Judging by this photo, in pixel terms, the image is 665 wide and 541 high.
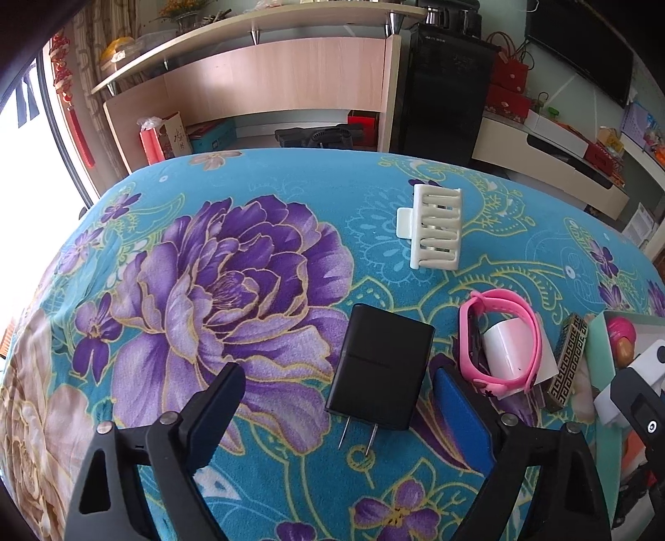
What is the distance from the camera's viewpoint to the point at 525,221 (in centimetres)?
19.9

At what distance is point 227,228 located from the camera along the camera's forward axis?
0.190m

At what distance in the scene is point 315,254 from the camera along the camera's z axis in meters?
0.175

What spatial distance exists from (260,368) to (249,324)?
0.029 metres

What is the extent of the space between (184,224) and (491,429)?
0.830ft

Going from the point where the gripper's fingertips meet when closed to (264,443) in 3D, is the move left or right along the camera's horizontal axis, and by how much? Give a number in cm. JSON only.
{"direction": "left", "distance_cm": 3.6}

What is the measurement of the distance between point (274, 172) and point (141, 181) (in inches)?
8.48

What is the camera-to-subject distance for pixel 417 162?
9.61 inches

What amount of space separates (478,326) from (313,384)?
4.30 inches

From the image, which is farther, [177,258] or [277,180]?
[277,180]

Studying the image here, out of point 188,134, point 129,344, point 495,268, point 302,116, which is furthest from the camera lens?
point 302,116

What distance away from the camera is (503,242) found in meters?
0.182

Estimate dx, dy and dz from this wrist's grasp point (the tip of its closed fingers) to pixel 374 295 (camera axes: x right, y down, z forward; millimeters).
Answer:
(23, -33, 26)

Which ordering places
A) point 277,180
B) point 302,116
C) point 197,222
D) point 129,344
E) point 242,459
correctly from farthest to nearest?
point 302,116
point 277,180
point 197,222
point 129,344
point 242,459

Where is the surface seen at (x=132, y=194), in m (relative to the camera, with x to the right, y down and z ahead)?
(-0.271, -0.131, 0.237)

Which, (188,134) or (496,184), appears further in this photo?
(188,134)

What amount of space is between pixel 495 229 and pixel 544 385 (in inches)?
5.45

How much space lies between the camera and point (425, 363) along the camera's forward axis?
4.22 inches

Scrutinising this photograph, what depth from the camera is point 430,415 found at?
0.383 ft

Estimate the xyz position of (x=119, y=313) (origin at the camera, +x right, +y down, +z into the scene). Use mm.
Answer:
(-167, 15, 141)

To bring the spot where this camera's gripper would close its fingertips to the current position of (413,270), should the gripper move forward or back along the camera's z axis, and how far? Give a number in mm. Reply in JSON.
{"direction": "forward", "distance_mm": 36}

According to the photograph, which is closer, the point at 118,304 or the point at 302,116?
the point at 118,304

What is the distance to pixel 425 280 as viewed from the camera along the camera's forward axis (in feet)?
0.534

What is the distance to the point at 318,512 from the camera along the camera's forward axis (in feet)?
0.285

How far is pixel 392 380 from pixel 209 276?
0.457ft

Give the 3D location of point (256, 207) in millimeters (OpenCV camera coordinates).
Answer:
(-70, -75, 204)

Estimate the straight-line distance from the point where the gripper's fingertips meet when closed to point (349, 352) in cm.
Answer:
2.5
